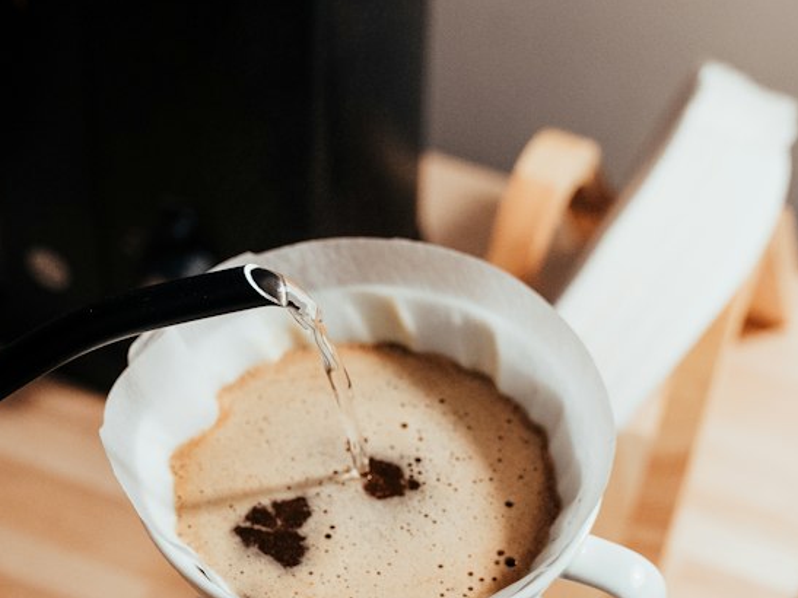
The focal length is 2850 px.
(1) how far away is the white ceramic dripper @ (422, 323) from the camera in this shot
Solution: Around 28 inches
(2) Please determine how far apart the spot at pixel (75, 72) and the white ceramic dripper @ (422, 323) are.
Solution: Around 9 inches
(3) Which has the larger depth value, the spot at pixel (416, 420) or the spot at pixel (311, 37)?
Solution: The spot at pixel (311, 37)
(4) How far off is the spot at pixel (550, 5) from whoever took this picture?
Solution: Around 42 inches
